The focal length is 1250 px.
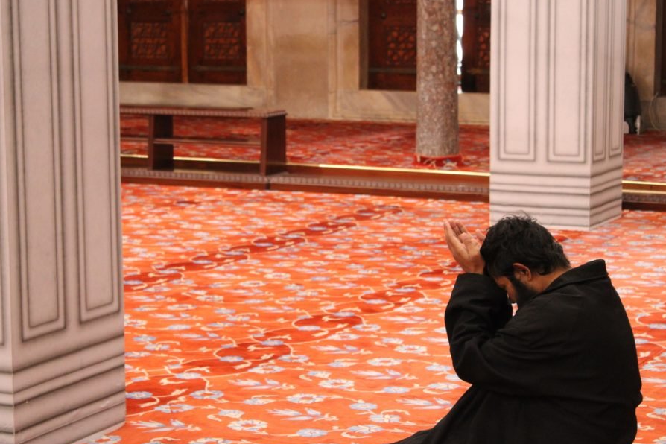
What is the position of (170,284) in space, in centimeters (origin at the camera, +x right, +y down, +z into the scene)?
(-81, 31, 622)

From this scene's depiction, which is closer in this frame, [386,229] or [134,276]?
[134,276]

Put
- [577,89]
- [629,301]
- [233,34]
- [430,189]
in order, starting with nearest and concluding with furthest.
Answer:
[629,301]
[577,89]
[430,189]
[233,34]

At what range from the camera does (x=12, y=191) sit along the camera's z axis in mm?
3455

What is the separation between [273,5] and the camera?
14.6m

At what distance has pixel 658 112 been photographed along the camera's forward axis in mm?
13116

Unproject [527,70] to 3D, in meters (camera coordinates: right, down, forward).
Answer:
(1.19, -0.93, 7.67)

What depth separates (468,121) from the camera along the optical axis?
1392cm

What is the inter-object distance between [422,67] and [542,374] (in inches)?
322

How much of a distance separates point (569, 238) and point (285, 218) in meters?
1.95

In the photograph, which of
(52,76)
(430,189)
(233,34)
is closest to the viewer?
(52,76)

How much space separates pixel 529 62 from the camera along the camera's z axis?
7.67 m

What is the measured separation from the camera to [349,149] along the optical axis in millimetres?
11780

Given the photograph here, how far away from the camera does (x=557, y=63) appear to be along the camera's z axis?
7622 millimetres

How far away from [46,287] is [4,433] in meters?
0.43

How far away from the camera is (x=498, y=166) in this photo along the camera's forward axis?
25.7ft

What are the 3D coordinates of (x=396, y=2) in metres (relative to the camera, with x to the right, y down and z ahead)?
(0.72, -2.49, 14.26)

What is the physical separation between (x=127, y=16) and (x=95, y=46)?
12094 millimetres

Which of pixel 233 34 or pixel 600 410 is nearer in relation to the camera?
pixel 600 410

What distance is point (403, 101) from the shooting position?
14215 mm

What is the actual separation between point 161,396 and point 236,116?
5.82 meters

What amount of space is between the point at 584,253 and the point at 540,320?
438 centimetres

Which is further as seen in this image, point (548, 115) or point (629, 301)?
point (548, 115)
